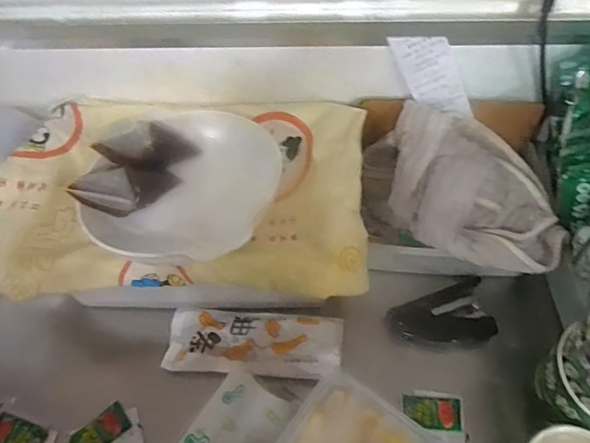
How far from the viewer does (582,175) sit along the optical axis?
476 mm

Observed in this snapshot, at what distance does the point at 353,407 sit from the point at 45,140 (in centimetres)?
45.2

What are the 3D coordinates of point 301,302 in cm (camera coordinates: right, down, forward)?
(0.8, 10.3, 61.4)

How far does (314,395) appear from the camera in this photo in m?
0.435

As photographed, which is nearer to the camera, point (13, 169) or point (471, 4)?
point (471, 4)

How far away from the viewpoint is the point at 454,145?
0.581 m

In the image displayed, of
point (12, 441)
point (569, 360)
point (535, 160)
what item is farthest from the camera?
point (535, 160)

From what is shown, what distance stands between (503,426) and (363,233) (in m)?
0.353

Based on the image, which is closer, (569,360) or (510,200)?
(569,360)

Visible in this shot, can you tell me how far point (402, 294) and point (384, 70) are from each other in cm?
28.1

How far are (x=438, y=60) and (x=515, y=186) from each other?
0.577 feet

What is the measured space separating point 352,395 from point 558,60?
0.419 metres

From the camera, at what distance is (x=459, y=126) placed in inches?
23.66

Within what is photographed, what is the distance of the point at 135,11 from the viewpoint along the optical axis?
49.6 cm

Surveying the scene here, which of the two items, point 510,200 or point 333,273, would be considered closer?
point 333,273

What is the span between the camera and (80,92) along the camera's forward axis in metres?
0.601

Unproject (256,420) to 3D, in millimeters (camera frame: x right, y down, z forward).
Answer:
(-41, 209, 507)

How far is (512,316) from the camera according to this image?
64.9cm

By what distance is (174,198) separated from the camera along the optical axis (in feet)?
1.794

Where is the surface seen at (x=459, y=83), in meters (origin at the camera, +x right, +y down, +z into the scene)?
(0.191, -0.160, 0.563)

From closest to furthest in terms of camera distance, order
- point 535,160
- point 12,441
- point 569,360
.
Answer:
1. point 569,360
2. point 12,441
3. point 535,160

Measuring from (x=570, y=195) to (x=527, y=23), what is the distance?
18.4cm

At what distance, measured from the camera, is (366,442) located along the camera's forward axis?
1.361ft
